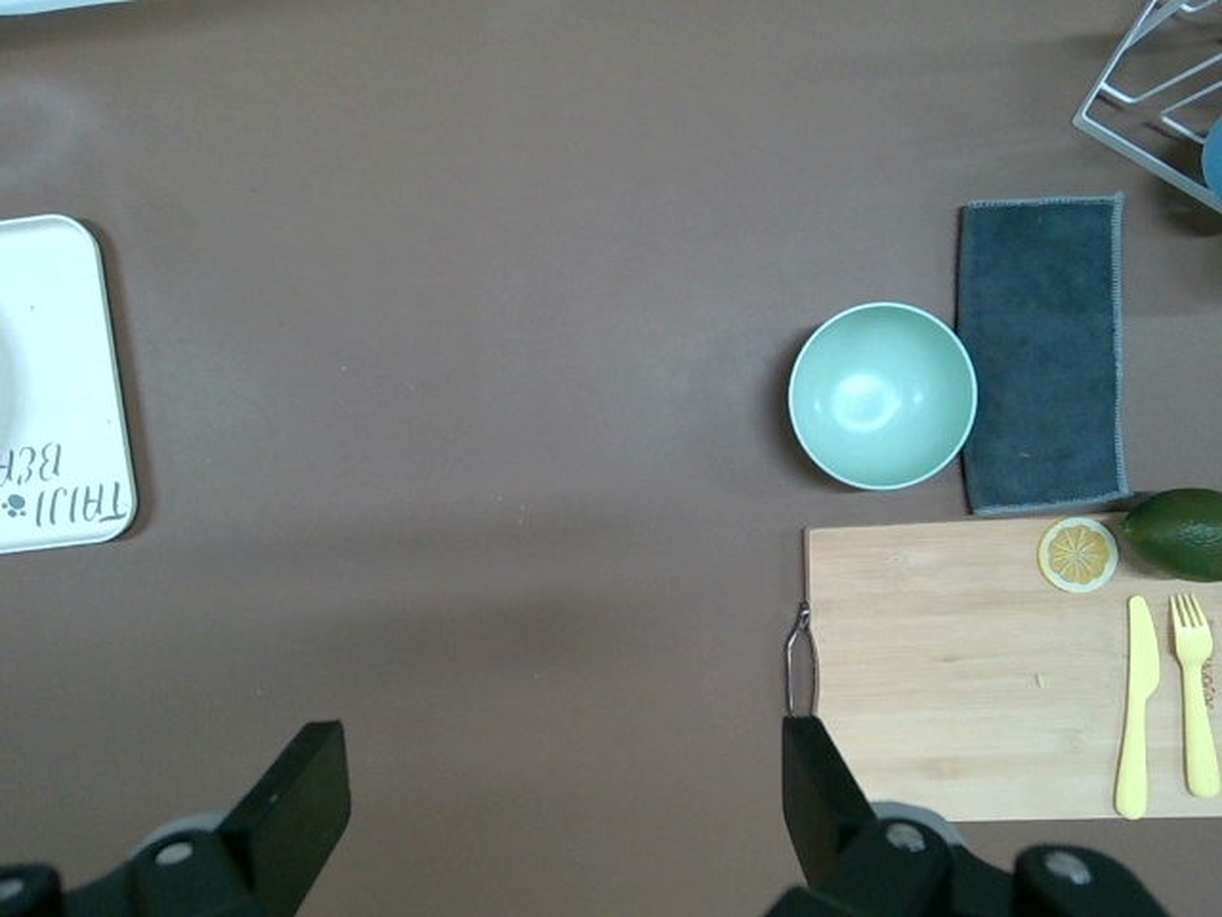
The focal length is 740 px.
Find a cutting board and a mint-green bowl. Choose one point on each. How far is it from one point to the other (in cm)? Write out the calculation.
Cutting board: at (974, 696), depth ~ 56.6 cm
Mint-green bowl: at (884, 377), depth ~ 56.0 cm
Gap in the image plane ~ 25.6 cm
Depth gap = 56.6 - 56.0 = 0.6 cm
Distance = sqrt(gap in the image plane**2 + depth gap**2) = sqrt(25.6**2 + 0.6**2) = 25.6 cm
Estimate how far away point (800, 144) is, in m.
0.568
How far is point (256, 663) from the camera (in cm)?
60.0
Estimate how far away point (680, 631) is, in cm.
58.7
